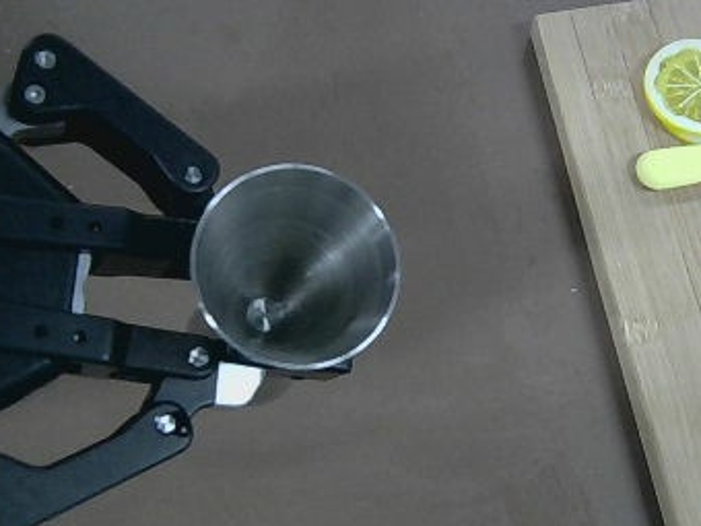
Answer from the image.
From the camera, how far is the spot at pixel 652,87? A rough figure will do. Looks like 0.49 metres.
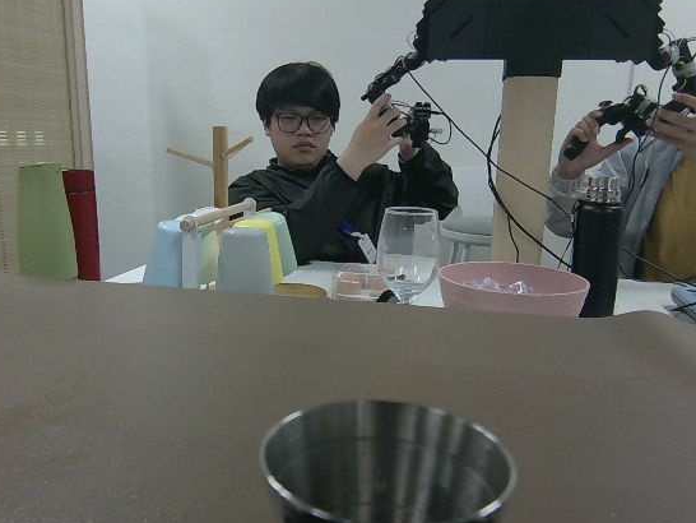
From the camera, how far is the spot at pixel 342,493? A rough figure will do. Looks like 0.19 metres.
